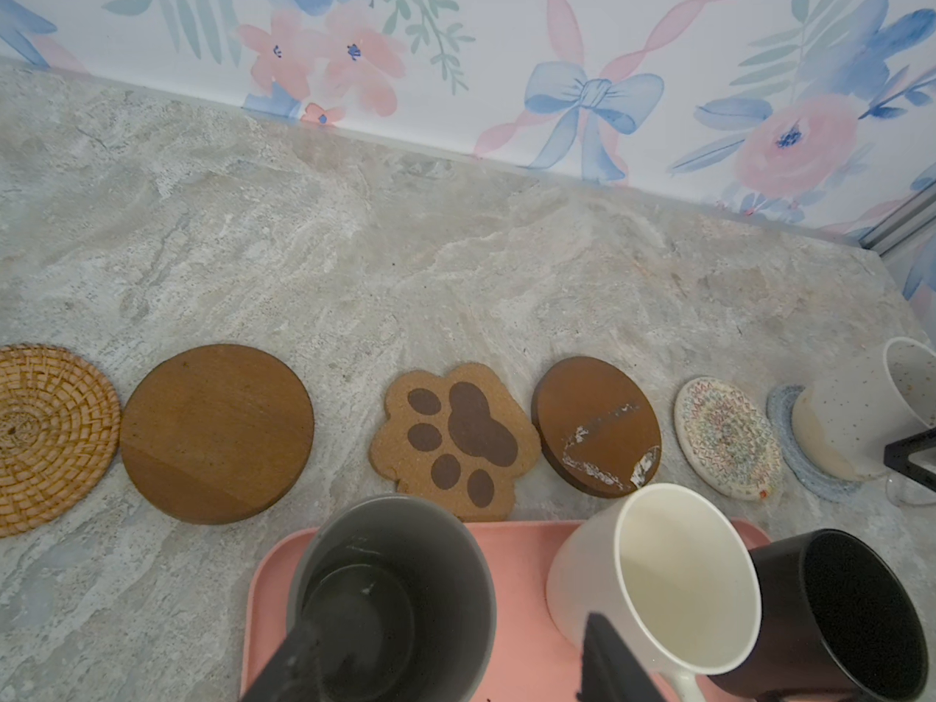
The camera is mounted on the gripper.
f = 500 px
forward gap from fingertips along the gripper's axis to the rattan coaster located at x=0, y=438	16 cm
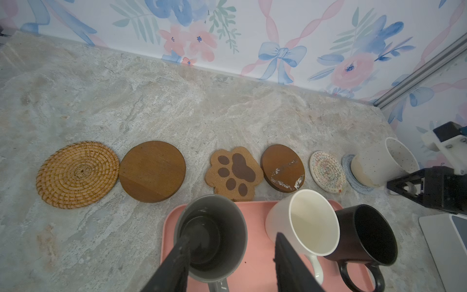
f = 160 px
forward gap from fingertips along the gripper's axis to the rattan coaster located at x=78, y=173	15 cm
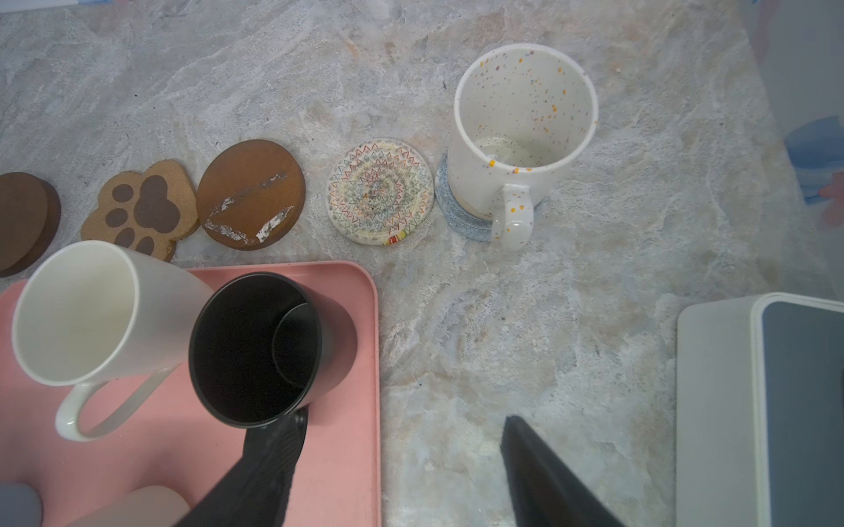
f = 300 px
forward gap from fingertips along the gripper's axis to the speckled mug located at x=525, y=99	21 cm
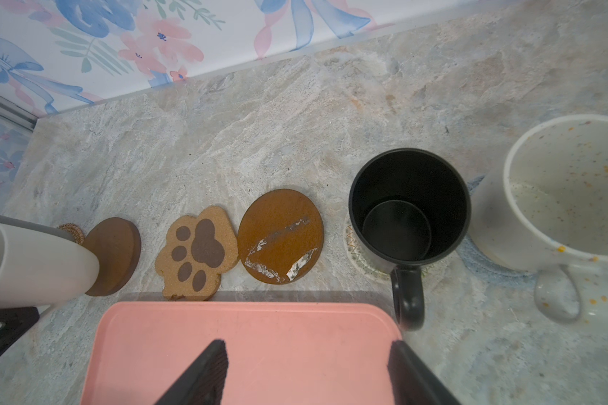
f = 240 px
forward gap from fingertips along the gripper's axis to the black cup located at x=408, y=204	18 cm
